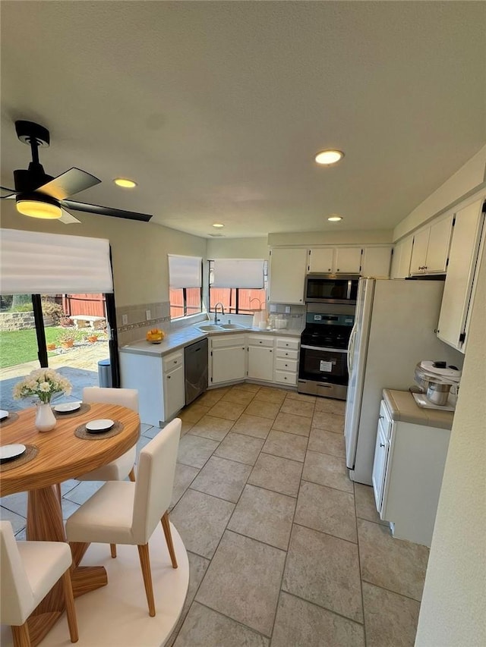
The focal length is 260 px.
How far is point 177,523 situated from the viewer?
187cm

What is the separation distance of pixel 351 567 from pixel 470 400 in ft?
5.53

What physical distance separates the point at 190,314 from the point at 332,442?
309 centimetres

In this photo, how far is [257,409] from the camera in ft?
11.6

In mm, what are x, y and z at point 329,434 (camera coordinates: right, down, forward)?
(989, 1270, 2977)

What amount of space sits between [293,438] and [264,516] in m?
1.04

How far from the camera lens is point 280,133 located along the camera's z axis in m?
1.32

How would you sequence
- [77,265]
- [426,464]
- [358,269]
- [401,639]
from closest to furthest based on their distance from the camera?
[401,639] → [426,464] → [77,265] → [358,269]

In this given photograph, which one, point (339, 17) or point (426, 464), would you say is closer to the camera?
point (339, 17)

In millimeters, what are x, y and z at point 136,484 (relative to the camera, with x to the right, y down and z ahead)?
(-533, 805, 1308)

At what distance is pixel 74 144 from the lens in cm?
146

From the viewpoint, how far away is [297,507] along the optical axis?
204cm

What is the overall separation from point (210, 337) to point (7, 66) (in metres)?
3.20

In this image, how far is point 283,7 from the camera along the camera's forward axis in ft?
2.35

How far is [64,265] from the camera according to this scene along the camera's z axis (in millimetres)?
2490

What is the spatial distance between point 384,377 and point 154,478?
1.86 metres

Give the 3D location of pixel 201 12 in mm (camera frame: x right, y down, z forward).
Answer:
(-116, -870, 731)

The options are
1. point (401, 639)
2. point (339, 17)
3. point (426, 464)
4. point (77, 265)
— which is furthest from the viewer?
point (77, 265)

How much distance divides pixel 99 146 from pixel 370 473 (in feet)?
10.2

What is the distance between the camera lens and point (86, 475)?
5.85 ft

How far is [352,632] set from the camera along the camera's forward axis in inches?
51.2

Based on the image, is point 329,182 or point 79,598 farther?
point 329,182

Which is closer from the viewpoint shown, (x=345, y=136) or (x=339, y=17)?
(x=339, y=17)
